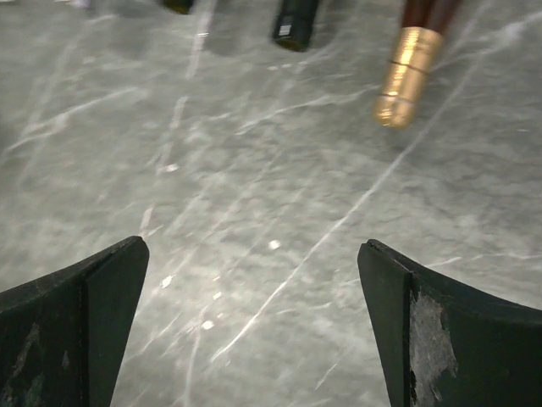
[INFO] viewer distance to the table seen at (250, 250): 31 cm.
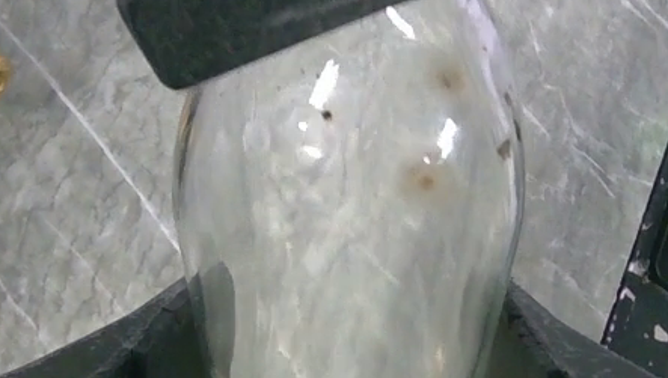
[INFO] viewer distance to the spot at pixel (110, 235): 33 cm.
